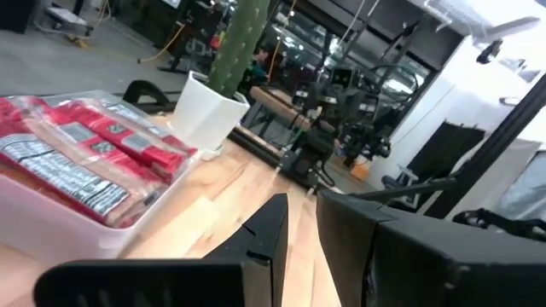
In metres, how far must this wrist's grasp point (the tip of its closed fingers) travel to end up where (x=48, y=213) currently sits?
0.209

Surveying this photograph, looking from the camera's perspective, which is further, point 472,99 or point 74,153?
point 472,99

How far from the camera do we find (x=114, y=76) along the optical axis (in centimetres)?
237.5

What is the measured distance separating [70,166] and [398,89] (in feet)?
12.603

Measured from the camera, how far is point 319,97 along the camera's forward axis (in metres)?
0.634

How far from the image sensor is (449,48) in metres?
3.405

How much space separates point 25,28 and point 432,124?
409.6 centimetres

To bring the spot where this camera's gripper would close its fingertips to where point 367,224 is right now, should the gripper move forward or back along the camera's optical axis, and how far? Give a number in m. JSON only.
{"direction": "back", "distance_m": 0.040}

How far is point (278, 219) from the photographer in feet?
0.253

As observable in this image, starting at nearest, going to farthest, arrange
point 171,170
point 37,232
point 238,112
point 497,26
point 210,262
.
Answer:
point 210,262 < point 37,232 < point 171,170 < point 238,112 < point 497,26

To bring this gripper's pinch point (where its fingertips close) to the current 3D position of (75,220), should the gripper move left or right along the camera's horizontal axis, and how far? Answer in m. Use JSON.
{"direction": "left", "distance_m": 0.162}

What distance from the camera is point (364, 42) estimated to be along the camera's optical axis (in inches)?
139.44

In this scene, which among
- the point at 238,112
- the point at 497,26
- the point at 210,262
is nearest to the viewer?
the point at 210,262

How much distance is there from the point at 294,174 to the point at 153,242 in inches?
17.92

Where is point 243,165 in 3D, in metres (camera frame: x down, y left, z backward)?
(0.023, 0.074, -0.643)

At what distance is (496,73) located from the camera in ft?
10.379

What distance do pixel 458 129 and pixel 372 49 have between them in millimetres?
1423

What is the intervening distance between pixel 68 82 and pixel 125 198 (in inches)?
83.69

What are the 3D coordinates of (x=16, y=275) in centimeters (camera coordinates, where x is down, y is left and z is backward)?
(9.3, 20.1, -21.3)

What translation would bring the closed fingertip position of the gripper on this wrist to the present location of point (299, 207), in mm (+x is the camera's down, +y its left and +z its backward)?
(97, -42, -509)

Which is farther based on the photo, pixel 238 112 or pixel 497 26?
pixel 497 26

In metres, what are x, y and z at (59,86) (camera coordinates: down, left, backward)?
(-0.448, 1.400, -1.769)

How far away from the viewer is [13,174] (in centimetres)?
22.0

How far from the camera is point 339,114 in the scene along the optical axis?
24.85 inches

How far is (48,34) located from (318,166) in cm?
291.0

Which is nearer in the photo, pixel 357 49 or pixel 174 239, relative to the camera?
pixel 174 239

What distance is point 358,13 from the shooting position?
343.3 cm
